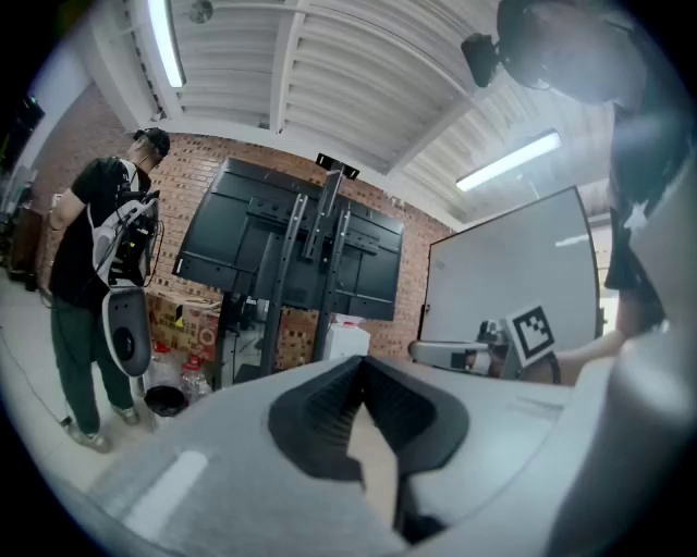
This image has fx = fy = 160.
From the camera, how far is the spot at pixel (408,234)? Approximately 2004 millimeters.
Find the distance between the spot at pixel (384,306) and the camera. Approximately 914 millimeters.
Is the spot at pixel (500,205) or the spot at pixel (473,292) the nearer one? The spot at pixel (473,292) sits closer.
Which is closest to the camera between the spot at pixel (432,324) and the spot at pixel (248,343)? Pretty sure it's the spot at pixel (248,343).
